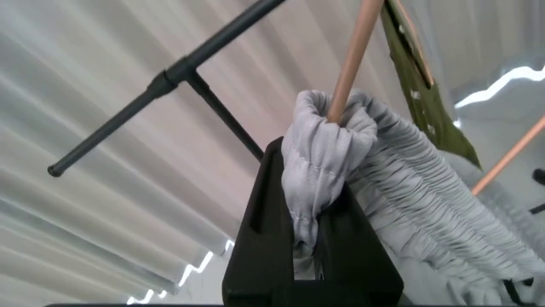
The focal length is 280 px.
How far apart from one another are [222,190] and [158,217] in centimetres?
37.2

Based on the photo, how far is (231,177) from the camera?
1.502m

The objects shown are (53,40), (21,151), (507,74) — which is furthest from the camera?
(507,74)

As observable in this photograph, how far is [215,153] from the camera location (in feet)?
4.504

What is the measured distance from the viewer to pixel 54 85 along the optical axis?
3.493 feet

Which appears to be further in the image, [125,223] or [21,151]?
[125,223]

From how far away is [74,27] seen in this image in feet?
3.147

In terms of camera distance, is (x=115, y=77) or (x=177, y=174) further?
(x=177, y=174)

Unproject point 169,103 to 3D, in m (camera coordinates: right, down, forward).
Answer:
(-0.431, -0.217, 1.174)

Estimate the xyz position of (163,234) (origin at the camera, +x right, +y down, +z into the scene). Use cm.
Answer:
(-61.4, 46.6, 159.1)

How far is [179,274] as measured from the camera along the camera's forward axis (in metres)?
1.795

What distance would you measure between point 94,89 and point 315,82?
3.039ft

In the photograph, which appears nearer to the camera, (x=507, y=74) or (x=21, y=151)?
(x=21, y=151)

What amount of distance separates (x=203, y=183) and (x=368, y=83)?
0.981m

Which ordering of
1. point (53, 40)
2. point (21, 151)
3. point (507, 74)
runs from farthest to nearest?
point (507, 74)
point (21, 151)
point (53, 40)

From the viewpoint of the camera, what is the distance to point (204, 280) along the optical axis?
1687mm

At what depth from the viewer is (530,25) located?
123.6cm

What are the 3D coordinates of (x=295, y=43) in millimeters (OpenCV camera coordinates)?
(107, -459, 1136)

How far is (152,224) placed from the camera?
5.017 feet

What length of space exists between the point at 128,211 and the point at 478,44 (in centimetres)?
190.8

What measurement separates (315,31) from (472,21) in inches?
28.39

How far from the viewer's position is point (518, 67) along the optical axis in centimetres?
137.3

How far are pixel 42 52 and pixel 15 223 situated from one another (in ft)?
2.820
